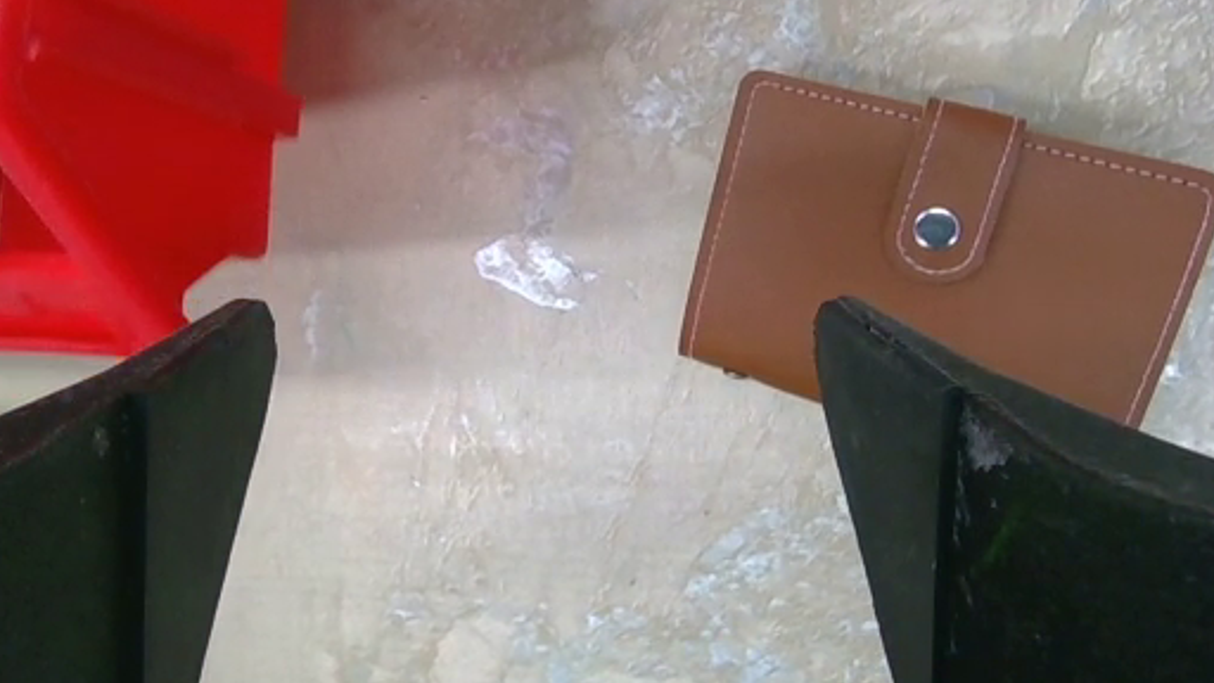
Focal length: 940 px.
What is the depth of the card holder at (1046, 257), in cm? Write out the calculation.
Real size ≈ 10.3 cm
Edge pixels: (710, 206), (1179, 324)
Size in the image = √((1179 - 710)² + (324 - 206)²) = 484 px
Distance = focal length · real size / size in the image = 940 · 10.3 / 484 = 20.0 cm
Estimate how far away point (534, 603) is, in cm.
29.3
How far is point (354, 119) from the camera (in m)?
0.289
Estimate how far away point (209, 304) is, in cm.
32.3
